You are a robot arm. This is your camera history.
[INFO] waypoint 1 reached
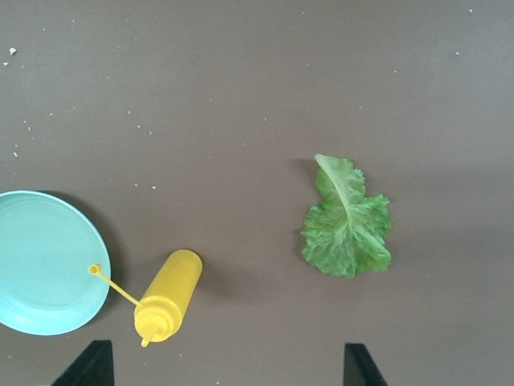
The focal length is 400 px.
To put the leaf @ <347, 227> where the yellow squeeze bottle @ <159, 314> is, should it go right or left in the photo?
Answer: Left
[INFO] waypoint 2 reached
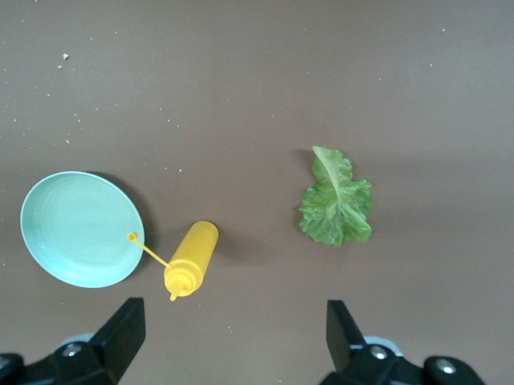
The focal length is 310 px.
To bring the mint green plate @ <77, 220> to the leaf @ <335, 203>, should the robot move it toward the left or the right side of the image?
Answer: Right
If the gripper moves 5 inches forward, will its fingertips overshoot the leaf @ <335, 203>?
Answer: No
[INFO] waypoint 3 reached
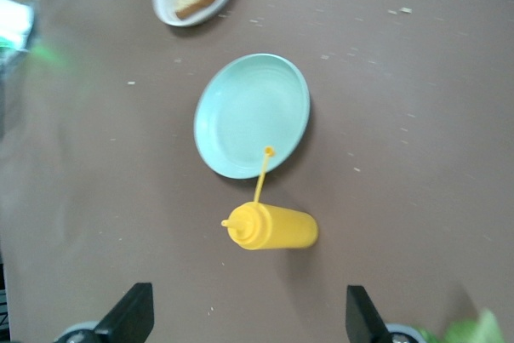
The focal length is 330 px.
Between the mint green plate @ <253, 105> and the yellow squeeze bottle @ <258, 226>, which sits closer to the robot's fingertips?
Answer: The yellow squeeze bottle
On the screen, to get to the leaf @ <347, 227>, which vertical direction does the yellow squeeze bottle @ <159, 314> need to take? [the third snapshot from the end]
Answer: Up
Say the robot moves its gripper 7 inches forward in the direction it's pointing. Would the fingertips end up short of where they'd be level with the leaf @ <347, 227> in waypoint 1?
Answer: Yes
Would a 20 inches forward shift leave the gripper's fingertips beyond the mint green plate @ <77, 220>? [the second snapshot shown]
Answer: Yes
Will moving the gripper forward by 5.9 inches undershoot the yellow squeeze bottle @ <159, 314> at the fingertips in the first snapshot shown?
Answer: Yes
